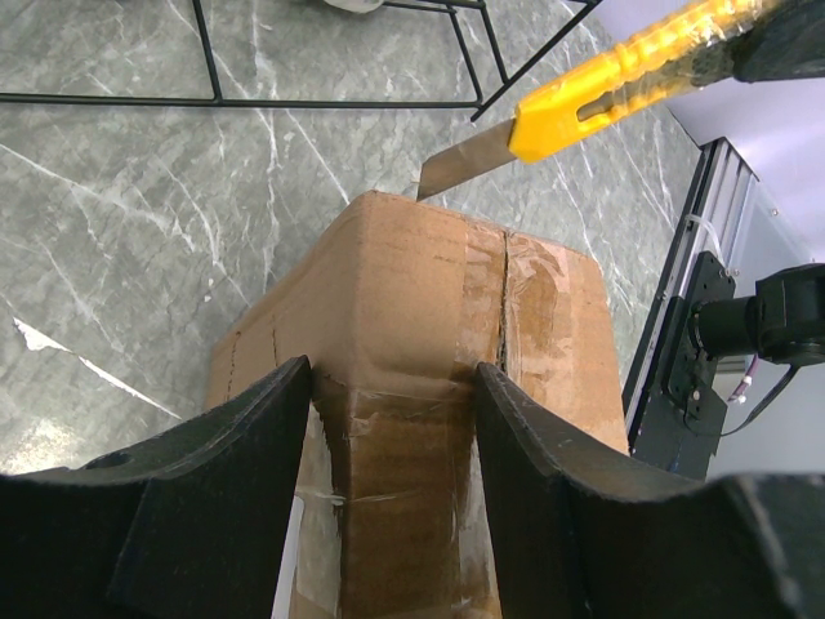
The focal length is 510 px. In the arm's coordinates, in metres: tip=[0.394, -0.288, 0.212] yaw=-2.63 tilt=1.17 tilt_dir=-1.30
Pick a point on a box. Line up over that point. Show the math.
Box: pixel (426, 297)
Spot straight below the gripper: (390, 372)
Gap right in the image ≈ 0.001 m
Gap up in the image ≈ 0.019 m
Image right, in the arm's axes = (cos(yaw), sin(yaw)) = (cos(-2.63), sin(-2.63)) = (-0.872, -0.490)
Image up, in the arm's axes = (-sin(yaw), cos(yaw)) = (0.490, -0.872)
Move = gap right × image right + gap up × image up = 0.001 × (-0.872, -0.490) + 0.019 × (0.490, -0.872) = (0.008, -0.017) m
Goal = tip + move = (0.394, -0.288) + (0.008, -0.017) = (0.402, -0.305) m
Distance to move = √(0.008² + (-0.017)²) = 0.019 m
Lined up to begin with (within 0.02 m)? 0.019 < 0.02, so yes
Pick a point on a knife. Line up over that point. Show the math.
Knife: pixel (620, 70)
Spot straight below the gripper: (390, 372)
Gap right in the image ≈ 0.022 m
Gap up in the image ≈ 0.063 m
Image right, in the arm's axes = (cos(yaw), sin(yaw)) = (cos(-2.63), sin(-2.63)) = (-0.872, -0.490)
Image up, in the arm's axes = (-sin(yaw), cos(yaw)) = (0.490, -0.872)
Move = gap right × image right + gap up × image up = 0.022 × (-0.872, -0.490) + 0.063 × (0.490, -0.872) = (0.012, -0.066) m
Goal = tip + move = (0.394, -0.288) + (0.012, -0.066) = (0.406, -0.354) m
Distance to move = √(0.012² + (-0.066)²) = 0.067 m
Lined up to begin with (within 0.02 m)? 0.067 ≥ 0.02, so no
